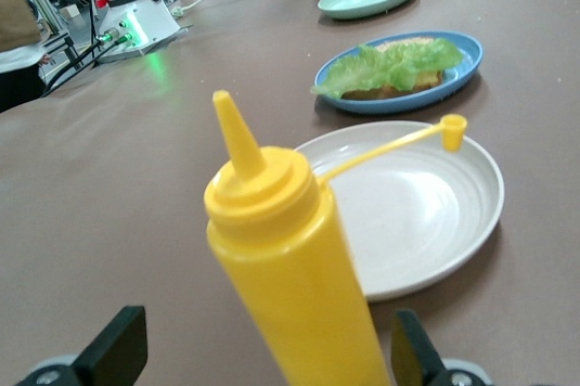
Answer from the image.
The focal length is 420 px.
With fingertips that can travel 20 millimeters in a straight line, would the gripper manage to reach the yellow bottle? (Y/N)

N

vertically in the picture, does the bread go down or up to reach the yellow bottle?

down

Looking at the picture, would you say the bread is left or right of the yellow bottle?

right

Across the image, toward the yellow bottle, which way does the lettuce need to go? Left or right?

left

